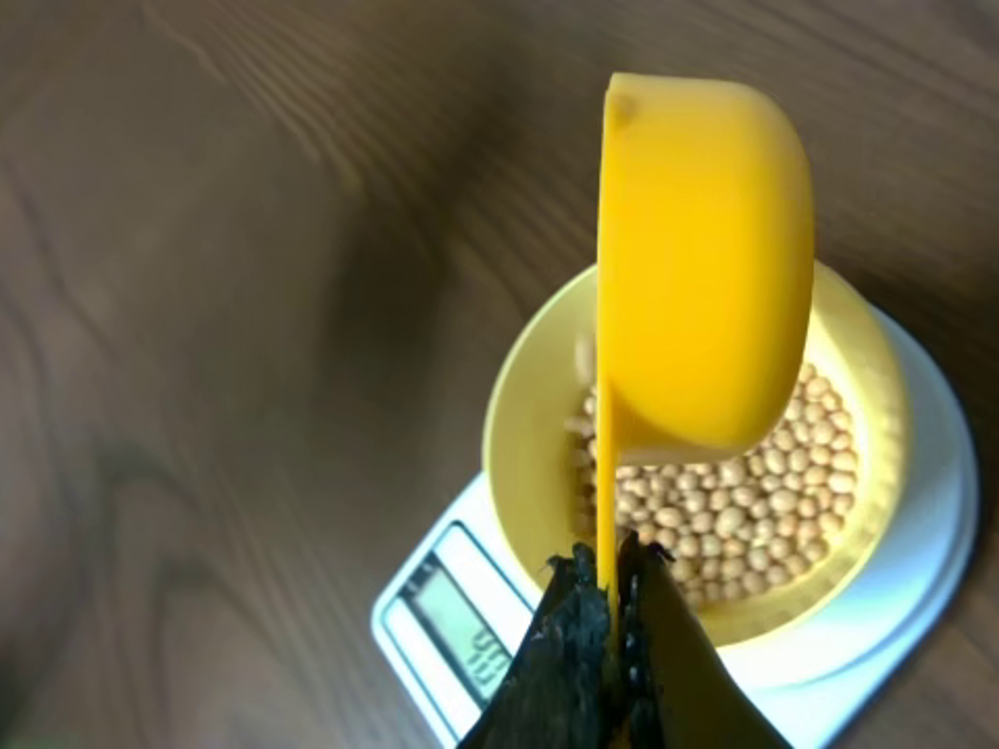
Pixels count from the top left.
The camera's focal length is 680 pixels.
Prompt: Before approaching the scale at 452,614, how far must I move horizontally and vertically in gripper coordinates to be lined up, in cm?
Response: Left: 5.4cm, down: 12.3cm

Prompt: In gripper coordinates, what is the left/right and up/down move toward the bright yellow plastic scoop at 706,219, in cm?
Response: Right: 1.6cm, up: 5.1cm

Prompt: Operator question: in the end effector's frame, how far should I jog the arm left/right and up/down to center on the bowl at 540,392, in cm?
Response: Left: 1.7cm, down: 2.7cm

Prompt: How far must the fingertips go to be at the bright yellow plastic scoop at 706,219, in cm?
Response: Approx. 5.8cm

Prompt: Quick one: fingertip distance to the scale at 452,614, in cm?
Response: Approx. 18.5cm

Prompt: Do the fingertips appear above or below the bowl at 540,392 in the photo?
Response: Below

